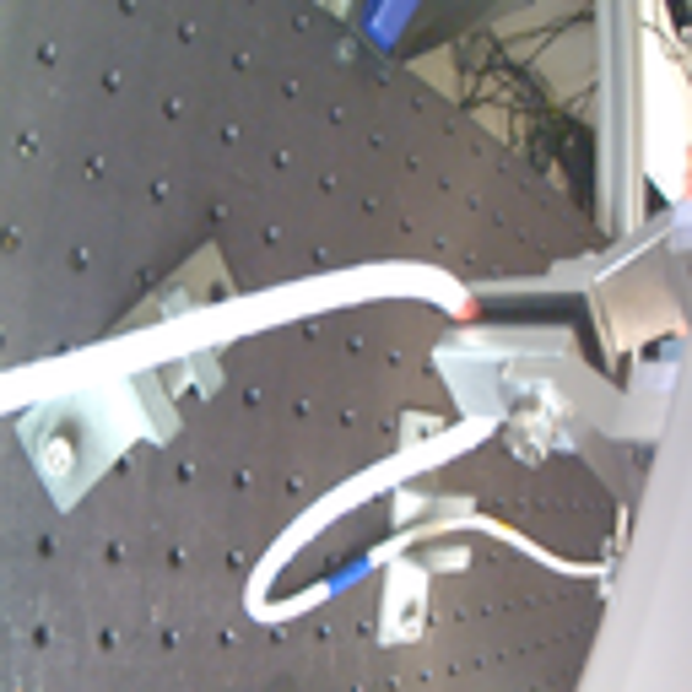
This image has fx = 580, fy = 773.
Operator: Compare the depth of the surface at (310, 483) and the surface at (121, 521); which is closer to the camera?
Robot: surface at (121, 521)
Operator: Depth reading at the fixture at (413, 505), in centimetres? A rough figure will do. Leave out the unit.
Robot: 28
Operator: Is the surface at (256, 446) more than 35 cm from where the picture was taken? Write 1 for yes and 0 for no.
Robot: 0
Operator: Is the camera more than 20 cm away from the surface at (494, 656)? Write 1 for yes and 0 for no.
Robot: 1
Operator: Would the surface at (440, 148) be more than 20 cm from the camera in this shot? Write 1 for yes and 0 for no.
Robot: 1
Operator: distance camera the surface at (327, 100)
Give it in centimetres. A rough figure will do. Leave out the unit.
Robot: 25
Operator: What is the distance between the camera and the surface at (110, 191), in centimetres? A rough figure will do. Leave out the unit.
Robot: 19
